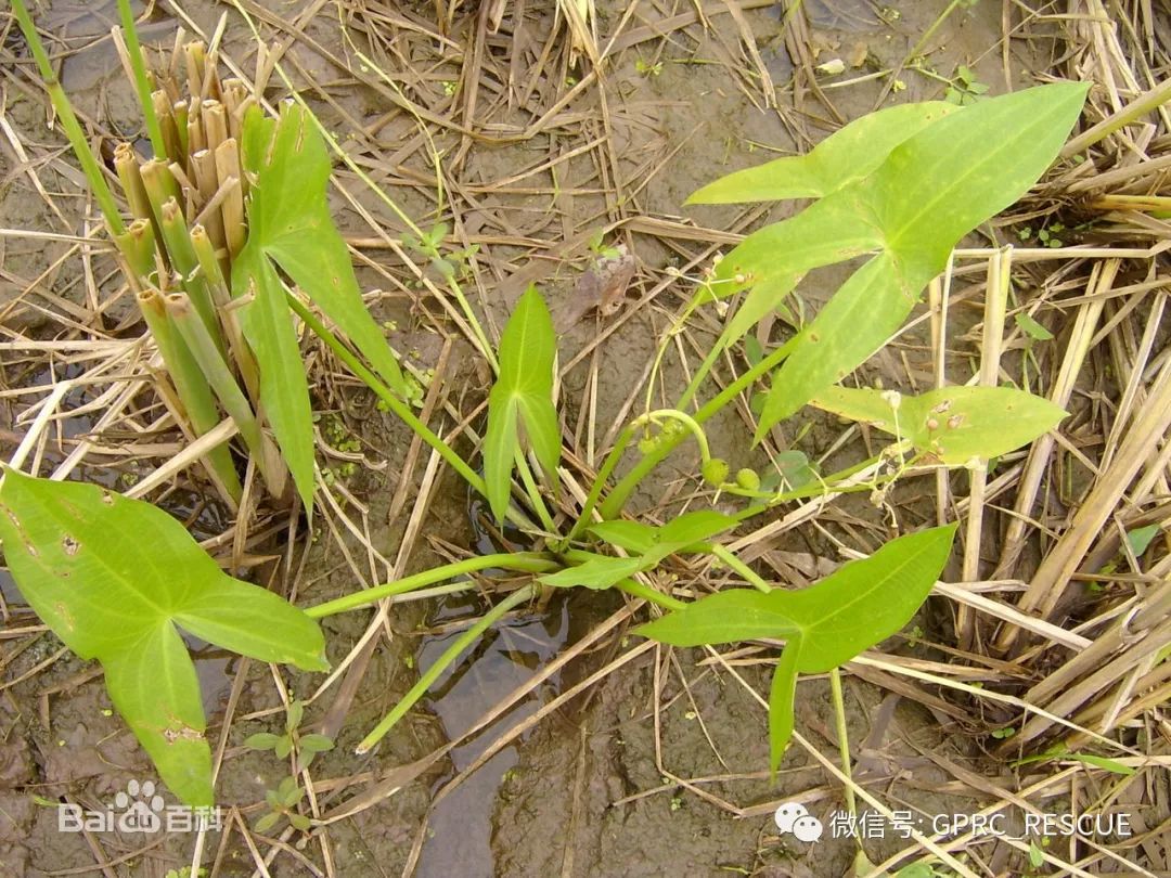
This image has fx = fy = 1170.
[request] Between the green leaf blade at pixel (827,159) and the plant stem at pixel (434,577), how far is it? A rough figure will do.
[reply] Approx. 28 cm
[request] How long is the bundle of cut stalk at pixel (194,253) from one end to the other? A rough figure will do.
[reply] Approx. 21 cm
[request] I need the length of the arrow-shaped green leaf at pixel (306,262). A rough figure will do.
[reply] Approx. 17 cm
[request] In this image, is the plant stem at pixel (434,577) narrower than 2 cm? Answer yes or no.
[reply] Yes
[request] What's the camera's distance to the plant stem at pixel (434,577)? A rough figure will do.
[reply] Approx. 56 cm
